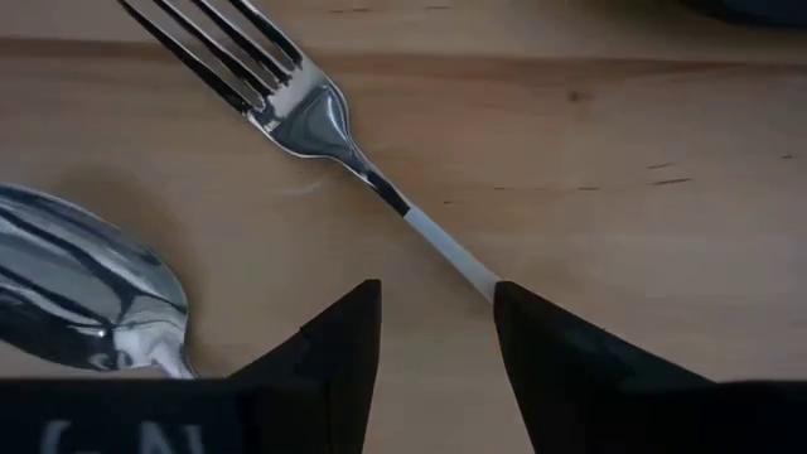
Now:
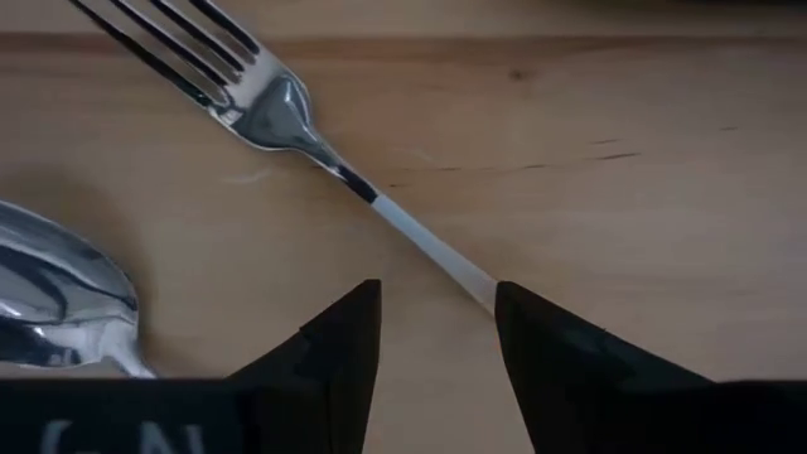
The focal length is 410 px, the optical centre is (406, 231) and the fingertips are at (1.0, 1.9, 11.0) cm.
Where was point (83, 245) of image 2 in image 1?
[140, 249]
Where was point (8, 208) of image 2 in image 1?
[68, 209]
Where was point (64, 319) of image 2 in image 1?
[119, 322]
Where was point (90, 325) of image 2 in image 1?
[141, 329]
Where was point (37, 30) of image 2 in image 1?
[92, 35]
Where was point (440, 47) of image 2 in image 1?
[497, 66]
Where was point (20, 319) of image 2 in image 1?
[76, 321]
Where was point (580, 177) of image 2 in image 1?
[629, 201]
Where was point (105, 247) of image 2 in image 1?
[160, 252]
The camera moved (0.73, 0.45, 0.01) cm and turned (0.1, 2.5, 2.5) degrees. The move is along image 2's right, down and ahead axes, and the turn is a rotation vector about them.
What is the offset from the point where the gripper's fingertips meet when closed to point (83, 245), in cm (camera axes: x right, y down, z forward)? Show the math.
Same point in image 1: (140, 249)
Lens distortion: small
Corrected for the turn = (140, 249) rotated by (-0.1, -2.5, -2.5) degrees = (115, 263)
Disparity in x = 115 - 83 = 32 px
Pixels from centre = 115 - 406 = -291 px
Depth = (focal length * move right - pixels from centre * move ahead) / disparity = (410 * 0.73 - (-291) * 0.01) / 32 = (299.3 - (-2.91)) / 32 = 302.21 / 32 = 9.4 cm
Right of the camera = (x - centre x) * depth / focal length = (83 - 406) * 9.4 / 410 = -7.4 cm
Down from the camera = (y - centre y) * depth / focal length = (245 - 231) * 9.4 / 410 = 0.3 cm
From the fingertips = (right, down, depth) - fingertips = (-7.4, 0.3, 9.4) - (1.0, 1.9, 11.0) = (-8.4, -1.6, -1.6) cm
Is that point where the fingertips would close? no
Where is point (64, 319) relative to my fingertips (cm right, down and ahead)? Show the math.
Same point in image 1: (119, 322)
Lens distortion: small
Corrected for the turn = (119, 322) rotated by (-0.1, -2.5, -2.5) degrees = (96, 339)
Disparity in x = 96 - 64 = 32 px
Pixels from centre = 96 - 406 = -310 px
Depth = (focal length * move right - pixels from centre * move ahead) / disparity = (410 * 0.73 - (-310) * 0.01) / 32 = (299.3 - (-3.1)) / 32 = 302.4 / 32 = 9.4 cm
Right of the camera = (x - centre x) * depth / focal length = (64 - 406) * 9.4 / 410 = -7.8 cm
Down from the camera = (y - centre y) * depth / focal length = (319 - 231) * 9.4 / 410 = 2.0 cm
From the fingertips = (right, down, depth) - fingertips = (-7.8, 2.0, 9.4) - (1.0, 1.9, 11.0) = (-8.8, 0.1, -1.6) cm
Is that point where the fingertips would close? no
